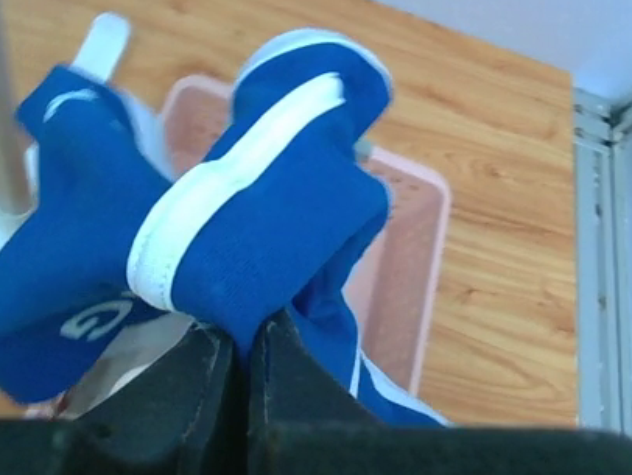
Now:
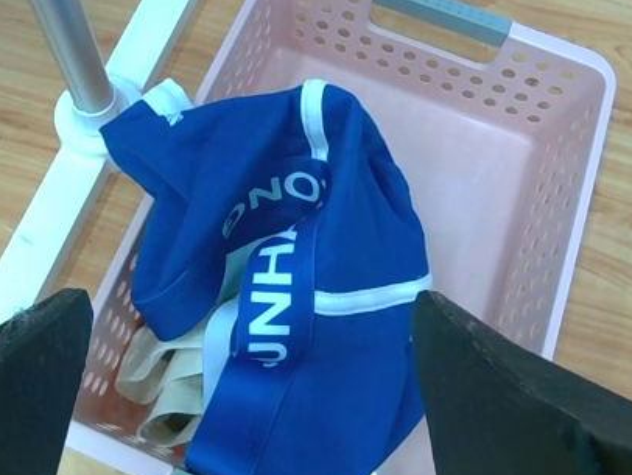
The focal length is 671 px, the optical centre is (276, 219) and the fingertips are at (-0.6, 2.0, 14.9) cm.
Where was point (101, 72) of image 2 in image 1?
[24, 179]
